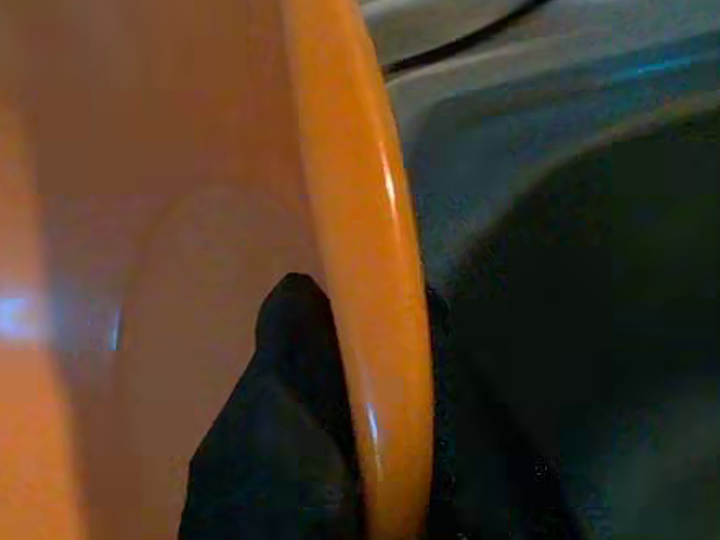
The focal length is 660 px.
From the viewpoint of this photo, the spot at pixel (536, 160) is 28 centimeters away.
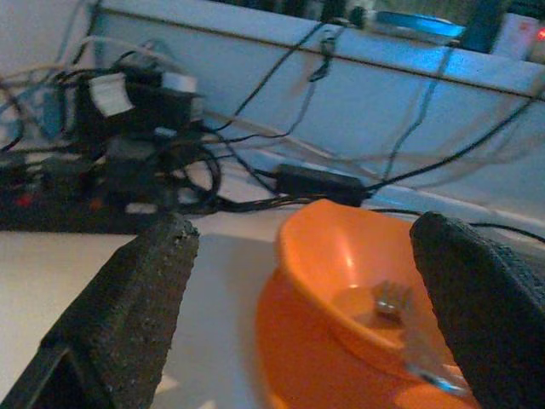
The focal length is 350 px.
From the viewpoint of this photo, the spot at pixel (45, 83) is 46 centimeters away.
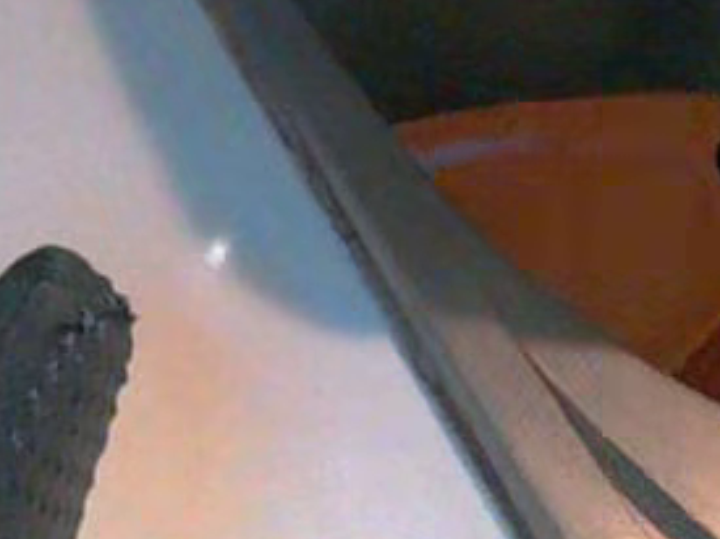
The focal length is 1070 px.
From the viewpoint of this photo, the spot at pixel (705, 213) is 33 centimeters away.
